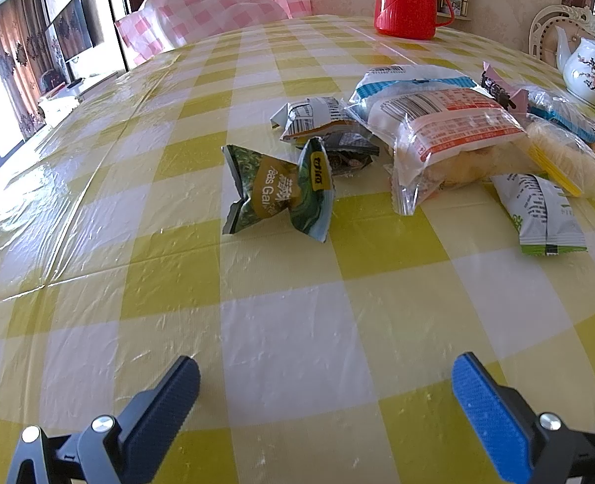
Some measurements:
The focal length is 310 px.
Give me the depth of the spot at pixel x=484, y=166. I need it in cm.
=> 15.8
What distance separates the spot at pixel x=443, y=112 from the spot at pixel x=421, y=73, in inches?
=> 1.7
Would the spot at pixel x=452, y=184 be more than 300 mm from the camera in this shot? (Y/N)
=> N
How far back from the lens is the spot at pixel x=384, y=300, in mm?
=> 128
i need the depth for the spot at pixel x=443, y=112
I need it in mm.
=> 143
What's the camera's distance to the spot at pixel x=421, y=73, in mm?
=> 163
